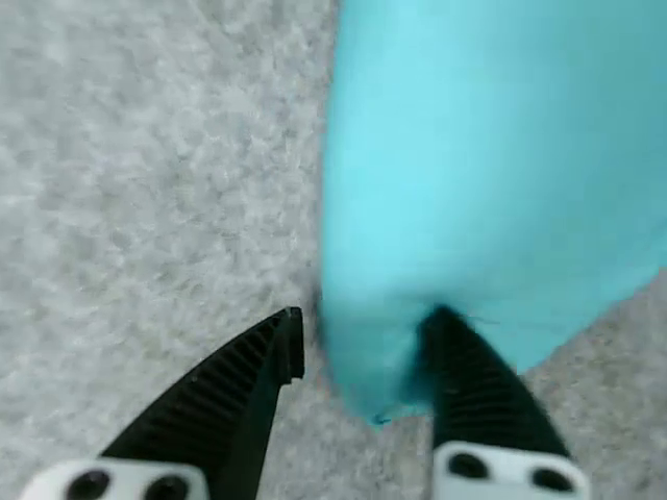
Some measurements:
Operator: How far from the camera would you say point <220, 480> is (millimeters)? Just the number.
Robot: 78
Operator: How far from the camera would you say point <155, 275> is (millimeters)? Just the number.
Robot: 130
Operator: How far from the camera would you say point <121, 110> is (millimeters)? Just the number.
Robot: 112
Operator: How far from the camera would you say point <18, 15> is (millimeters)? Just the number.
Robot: 105
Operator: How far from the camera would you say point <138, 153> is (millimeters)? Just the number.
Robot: 116
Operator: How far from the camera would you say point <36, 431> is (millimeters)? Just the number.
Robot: 148
